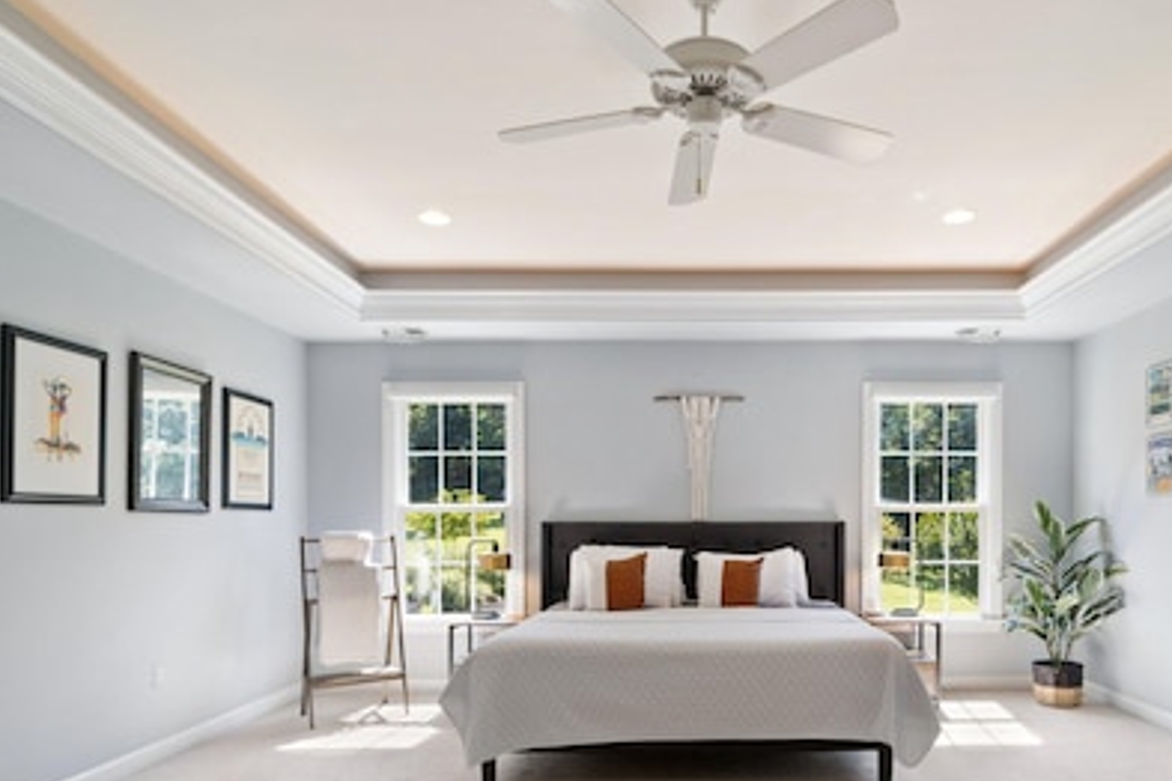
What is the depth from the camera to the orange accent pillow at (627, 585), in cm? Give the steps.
Opposite edges: (625, 556), (625, 611)
True span across the line of sight ≈ 33.0 cm
Span in pixels = 611 - 556 = 55 px
Focal length ≈ 920 px
Depth = focal length · true span / span in pixels = 920 · 33.0 / 55 = 552.0 cm
